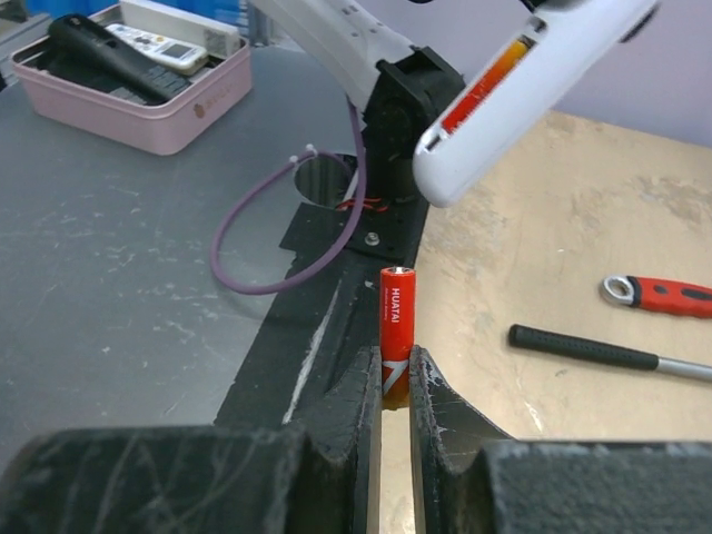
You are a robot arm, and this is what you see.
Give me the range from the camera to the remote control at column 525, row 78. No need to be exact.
about 163 millimeters
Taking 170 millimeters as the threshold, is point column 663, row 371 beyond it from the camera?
yep
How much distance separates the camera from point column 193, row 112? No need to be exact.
about 536 millimeters
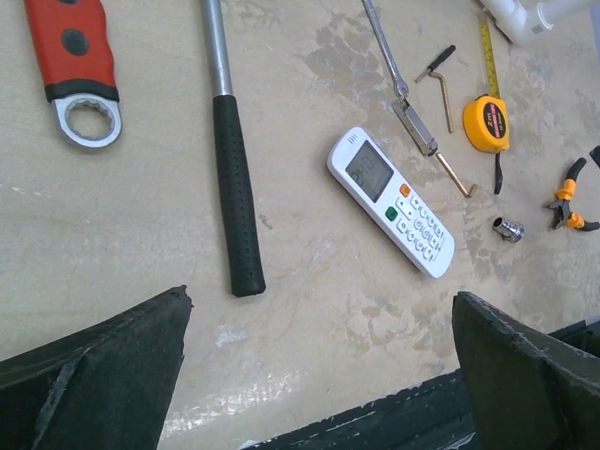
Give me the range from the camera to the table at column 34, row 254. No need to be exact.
about 226 millimeters
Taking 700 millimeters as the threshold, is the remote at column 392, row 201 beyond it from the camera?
nope
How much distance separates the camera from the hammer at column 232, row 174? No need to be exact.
about 274 millimeters
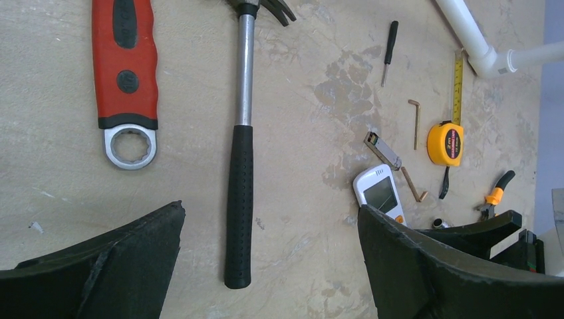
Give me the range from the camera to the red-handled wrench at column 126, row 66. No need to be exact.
about 175 millimeters
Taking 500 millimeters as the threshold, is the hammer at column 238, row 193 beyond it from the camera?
nope
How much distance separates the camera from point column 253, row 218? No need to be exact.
about 241 millimeters
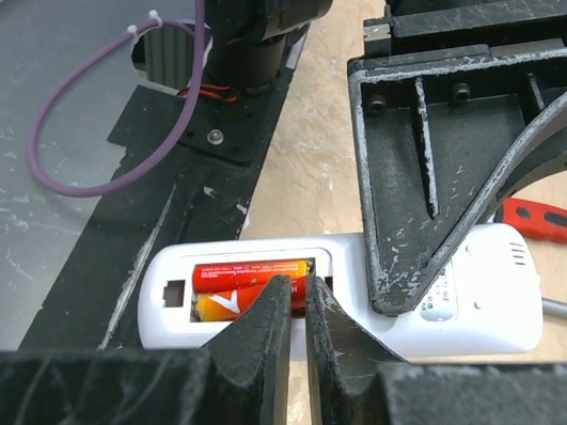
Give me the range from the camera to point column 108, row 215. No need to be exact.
about 351 millimeters
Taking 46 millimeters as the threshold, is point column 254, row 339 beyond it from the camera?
yep
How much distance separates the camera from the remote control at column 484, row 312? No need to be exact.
about 146 millimeters
